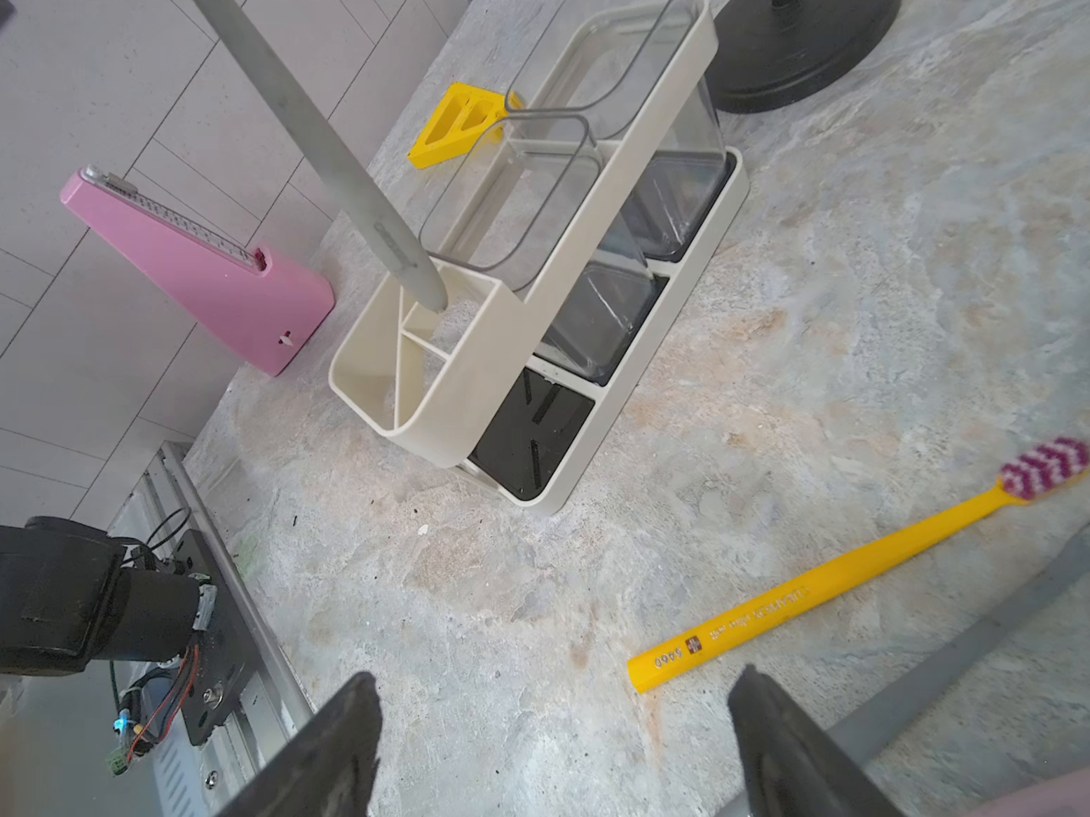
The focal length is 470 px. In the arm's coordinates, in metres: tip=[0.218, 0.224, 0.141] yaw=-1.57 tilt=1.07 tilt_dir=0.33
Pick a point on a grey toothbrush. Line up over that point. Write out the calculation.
Grey toothbrush: at (870, 727)
Going straight down, the gripper lands at: (723, 705)
Offset right in the image ≈ 0.051 m
Offset up in the image ≈ -0.007 m
Image right, in the arm's axes = (cos(yaw), sin(yaw)) = (cos(-1.57), sin(-1.57)) = (0.001, -1.000)
Image up, in the arm's axes = (-sin(yaw), cos(yaw)) = (1.000, 0.001)
Move = offset right × image right + offset up × image up = 0.051 × (0.001, -1.000) + (-0.007) × (1.000, 0.001) = (-0.007, -0.051) m
Goal = tip + move = (0.218, 0.224) + (-0.007, -0.051) = (0.211, 0.173) m
Distance to move = √((-0.007)² + (-0.051)²) = 0.051 m
Lined up already (within 0.02 m)? 0.051 ≥ 0.02, so no
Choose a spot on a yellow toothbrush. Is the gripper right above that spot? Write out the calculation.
Yellow toothbrush: at (1052, 464)
Going straight down, the gripper lands at: (723, 705)
Offset right in the image ≈ 0.123 m
Offset up in the image ≈ 0.065 m
Image right, in the arm's axes = (cos(yaw), sin(yaw)) = (cos(-1.57), sin(-1.57)) = (0.001, -1.000)
Image up, in the arm's axes = (-sin(yaw), cos(yaw)) = (1.000, 0.001)
Move = offset right × image right + offset up × image up = 0.123 × (0.001, -1.000) + 0.065 × (1.000, 0.001) = (0.065, -0.123) m
Goal = tip + move = (0.218, 0.224) + (0.065, -0.123) = (0.283, 0.101) m
Distance to move = √(0.065² + (-0.123)²) = 0.139 m
Lined up (within 0.02 m)? 0.139 ≥ 0.02, so no
